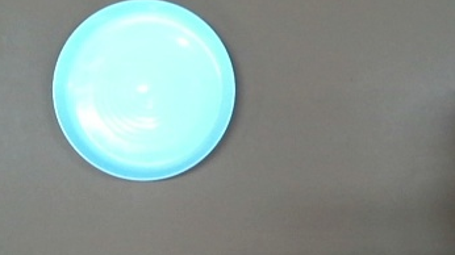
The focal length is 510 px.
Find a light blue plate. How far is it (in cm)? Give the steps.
Position in the image: (145, 87)
Edge pixels: (79, 25), (208, 153)
Span in pixels = sqrt((208 - 79)**2 + (153 - 25)**2) = 182 px
Physical span ~ 18.5 cm
Distance from the camera = focal length * physical span / span in pixels = 510 * 18.5 / 182 = 51.8 cm
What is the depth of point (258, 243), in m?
0.541
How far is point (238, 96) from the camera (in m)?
0.542
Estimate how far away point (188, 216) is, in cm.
53.8
